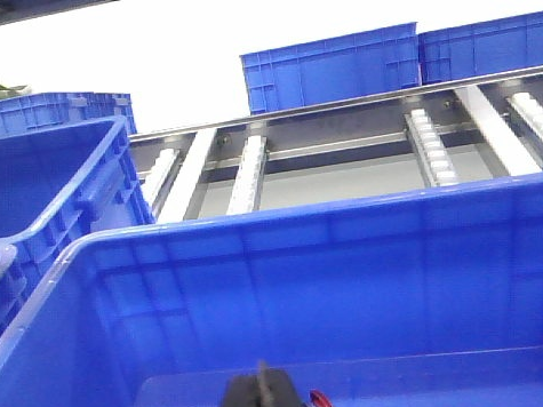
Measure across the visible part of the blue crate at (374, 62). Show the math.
Actual size: about 42.1 cm
Opposite edges: (247, 84), (417, 54)
Apparent size = sqrt((417 - 247)^2 + (84 - 54)^2) = 173 px
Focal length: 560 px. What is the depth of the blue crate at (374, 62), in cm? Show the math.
Depth = focal length * actual size / apparent size = 560 * 42.1 / 173 = 136.3 cm
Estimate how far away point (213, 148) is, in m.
1.075
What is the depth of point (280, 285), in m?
0.472
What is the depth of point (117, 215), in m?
0.686
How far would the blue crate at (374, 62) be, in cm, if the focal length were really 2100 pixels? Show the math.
Depth = focal length * actual size / apparent size = 2100 * 42.1 / 173 = 511.0 cm
